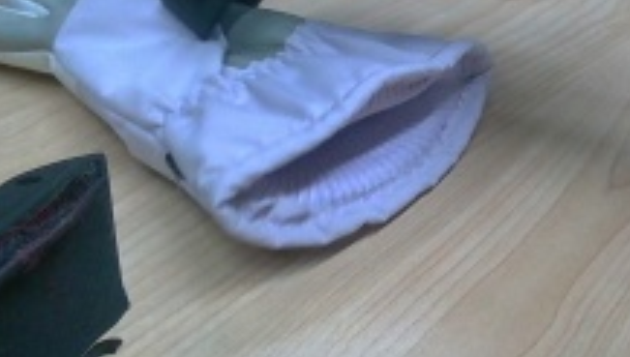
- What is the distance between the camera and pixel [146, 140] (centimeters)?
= 20.1
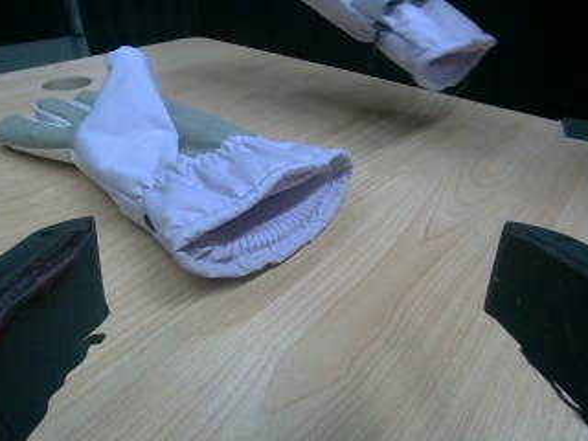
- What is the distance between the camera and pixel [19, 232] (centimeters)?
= 19.9
